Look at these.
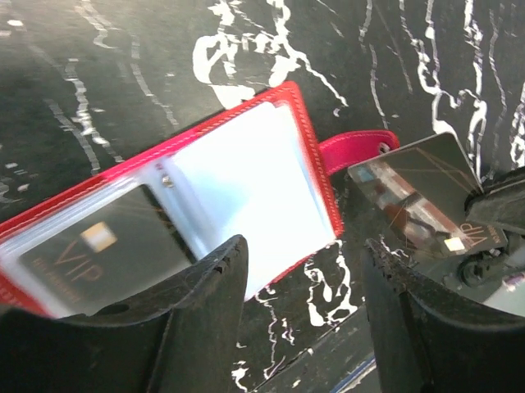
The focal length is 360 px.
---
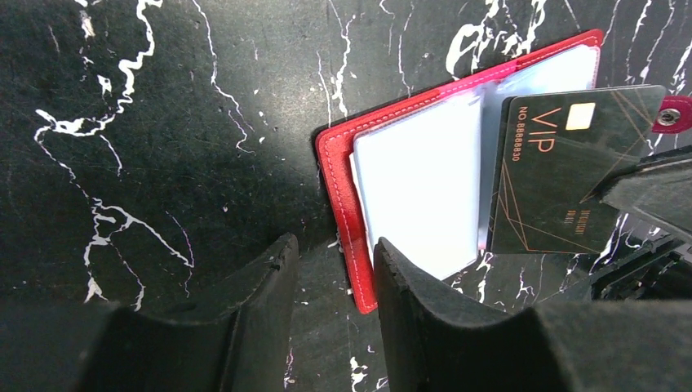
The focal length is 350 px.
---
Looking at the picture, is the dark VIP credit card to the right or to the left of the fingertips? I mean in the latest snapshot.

Right

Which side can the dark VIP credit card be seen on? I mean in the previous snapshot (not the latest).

Left

